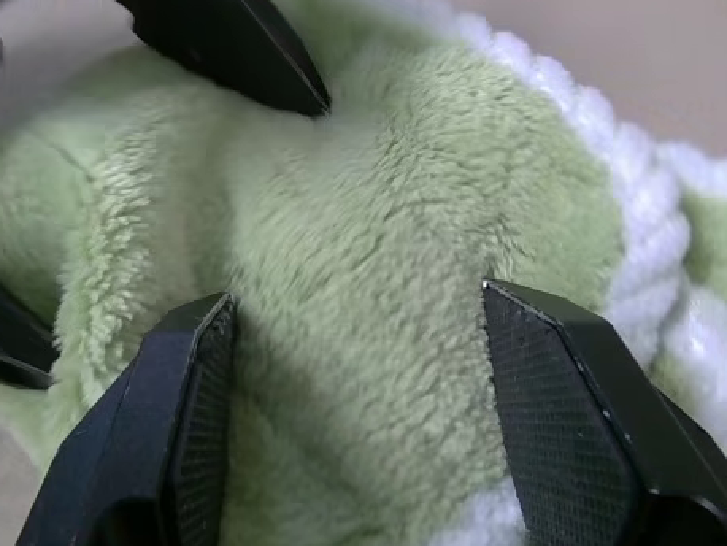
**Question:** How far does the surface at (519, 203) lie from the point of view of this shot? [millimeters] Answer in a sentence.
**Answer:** The depth of the surface at (519, 203) is 114 millimeters.

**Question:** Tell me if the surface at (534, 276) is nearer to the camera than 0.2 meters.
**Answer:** yes

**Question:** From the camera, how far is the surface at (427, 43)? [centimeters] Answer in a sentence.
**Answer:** The depth of the surface at (427, 43) is 13.9 centimeters.

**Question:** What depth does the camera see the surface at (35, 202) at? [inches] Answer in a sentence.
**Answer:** The surface at (35, 202) sits 3.9 inches from the camera.

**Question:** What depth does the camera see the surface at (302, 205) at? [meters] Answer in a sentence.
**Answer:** In this image, the depth of the surface at (302, 205) is roughly 0.113 meters.

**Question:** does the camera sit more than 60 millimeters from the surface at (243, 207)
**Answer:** yes

